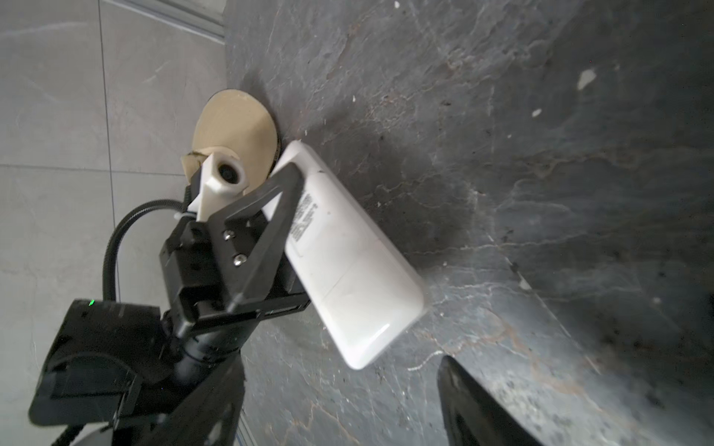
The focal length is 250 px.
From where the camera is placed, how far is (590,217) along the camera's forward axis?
94mm

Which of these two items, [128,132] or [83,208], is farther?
[128,132]

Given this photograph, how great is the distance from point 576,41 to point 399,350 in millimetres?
170

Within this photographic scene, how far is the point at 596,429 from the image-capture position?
0.095 m

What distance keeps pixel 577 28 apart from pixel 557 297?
0.320ft

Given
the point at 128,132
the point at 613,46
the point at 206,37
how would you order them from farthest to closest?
the point at 206,37 > the point at 128,132 > the point at 613,46

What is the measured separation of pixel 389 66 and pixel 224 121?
26.1cm

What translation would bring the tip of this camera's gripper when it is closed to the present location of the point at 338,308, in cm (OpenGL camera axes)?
(-0.1, 1.0, -3.4)

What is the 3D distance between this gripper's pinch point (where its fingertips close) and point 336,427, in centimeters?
18.8

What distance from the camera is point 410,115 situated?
0.153m

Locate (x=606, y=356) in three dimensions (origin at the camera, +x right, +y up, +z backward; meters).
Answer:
(0.098, -0.046, -0.092)

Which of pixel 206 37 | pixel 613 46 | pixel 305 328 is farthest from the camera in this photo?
pixel 206 37

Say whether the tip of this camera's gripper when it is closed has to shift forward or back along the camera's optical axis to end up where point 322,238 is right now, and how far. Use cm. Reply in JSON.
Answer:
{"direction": "forward", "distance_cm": 4.4}

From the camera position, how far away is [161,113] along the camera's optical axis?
472mm

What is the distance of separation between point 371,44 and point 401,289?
0.158 meters

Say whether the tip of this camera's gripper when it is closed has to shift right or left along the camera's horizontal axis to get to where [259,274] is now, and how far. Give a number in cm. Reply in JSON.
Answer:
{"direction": "left", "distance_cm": 4.8}

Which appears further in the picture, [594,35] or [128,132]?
[128,132]

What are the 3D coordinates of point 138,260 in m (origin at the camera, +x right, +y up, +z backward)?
(-0.370, -0.062, -0.453)

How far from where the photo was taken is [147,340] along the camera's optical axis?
0.178 meters

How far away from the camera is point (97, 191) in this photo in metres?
0.419

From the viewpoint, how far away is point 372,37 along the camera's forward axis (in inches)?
6.85

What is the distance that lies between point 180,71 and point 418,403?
62.6 centimetres

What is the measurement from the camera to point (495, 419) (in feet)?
0.205

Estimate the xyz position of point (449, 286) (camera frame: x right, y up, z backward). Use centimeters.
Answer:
(6.0, -3.3, -13.9)

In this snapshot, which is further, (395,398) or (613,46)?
(395,398)

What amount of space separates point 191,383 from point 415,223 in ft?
0.651

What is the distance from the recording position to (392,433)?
177mm
